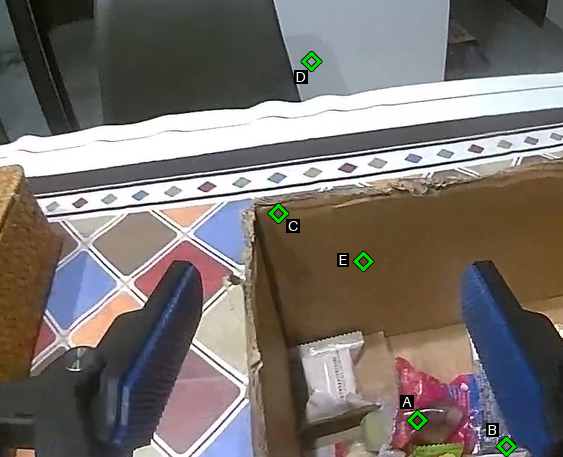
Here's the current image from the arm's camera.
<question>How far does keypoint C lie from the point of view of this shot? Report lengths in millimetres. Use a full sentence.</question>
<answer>Seen from the camera, keypoint C lies at a depth of 224mm.</answer>
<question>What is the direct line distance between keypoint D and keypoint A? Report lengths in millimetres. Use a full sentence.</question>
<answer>Measured in 3D, the distance from keypoint D to keypoint A is 1249mm.</answer>
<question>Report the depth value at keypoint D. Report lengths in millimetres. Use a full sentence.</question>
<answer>Relative to the camera, keypoint D sits at a depth of 1334mm.</answer>
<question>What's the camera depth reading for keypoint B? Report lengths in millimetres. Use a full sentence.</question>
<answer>Relative to the camera, keypoint B sits at a depth of 241mm.</answer>
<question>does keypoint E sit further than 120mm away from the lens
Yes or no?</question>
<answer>Yes</answer>
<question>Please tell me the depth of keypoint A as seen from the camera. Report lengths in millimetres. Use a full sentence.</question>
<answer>The z-distance from the camera to keypoint A is 249mm.</answer>
